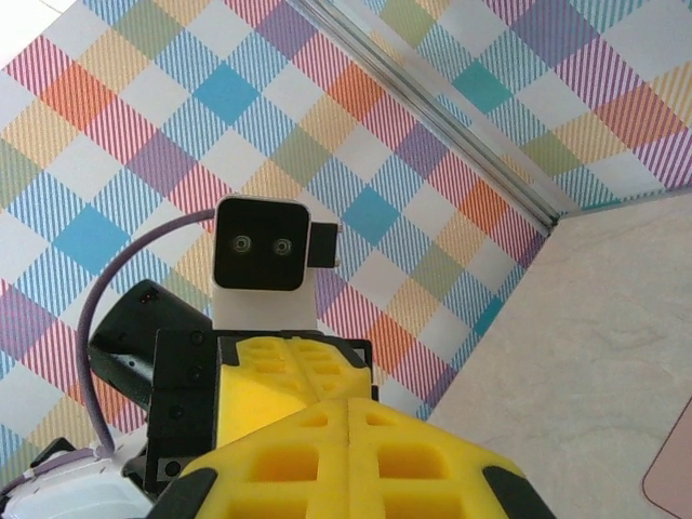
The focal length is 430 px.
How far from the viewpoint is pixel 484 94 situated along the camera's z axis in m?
0.753

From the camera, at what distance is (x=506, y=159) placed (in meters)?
0.862

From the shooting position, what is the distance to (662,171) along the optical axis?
0.642 metres

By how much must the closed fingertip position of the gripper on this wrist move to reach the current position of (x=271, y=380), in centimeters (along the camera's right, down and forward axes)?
(-2.2, 0.1, 3.4)

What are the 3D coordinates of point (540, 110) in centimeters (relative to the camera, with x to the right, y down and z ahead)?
(33.2, -25.0, 70.3)

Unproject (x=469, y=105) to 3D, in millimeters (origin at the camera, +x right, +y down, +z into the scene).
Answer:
(244, -295, 801)

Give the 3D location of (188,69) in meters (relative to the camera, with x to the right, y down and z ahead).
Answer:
(-0.278, -0.349, 0.770)

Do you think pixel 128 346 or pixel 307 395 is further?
pixel 128 346

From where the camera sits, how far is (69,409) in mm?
695

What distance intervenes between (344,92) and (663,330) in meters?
0.653

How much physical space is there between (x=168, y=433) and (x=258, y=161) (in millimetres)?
672

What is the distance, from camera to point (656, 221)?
0.610 metres

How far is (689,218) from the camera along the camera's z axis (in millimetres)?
562

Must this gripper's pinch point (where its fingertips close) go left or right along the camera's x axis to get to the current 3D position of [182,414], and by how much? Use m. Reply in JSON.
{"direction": "left", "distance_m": 0.068}

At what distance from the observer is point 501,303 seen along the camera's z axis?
889mm

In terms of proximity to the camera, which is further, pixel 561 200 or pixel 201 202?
pixel 561 200

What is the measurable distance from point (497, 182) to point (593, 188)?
18.1 cm

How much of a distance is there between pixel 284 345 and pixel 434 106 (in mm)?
798

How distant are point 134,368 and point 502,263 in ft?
2.623

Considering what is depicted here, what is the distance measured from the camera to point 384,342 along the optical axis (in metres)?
0.823

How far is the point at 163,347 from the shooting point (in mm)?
176

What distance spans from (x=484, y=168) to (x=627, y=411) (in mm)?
559

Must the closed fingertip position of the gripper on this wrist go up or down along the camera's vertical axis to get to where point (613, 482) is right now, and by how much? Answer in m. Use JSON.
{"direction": "down", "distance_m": 0.183}

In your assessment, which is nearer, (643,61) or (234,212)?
(234,212)

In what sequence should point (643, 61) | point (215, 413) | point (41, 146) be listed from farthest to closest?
point (41, 146) → point (643, 61) → point (215, 413)

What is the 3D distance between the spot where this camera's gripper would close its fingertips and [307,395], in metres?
0.028

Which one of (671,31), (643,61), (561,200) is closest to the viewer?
(671,31)
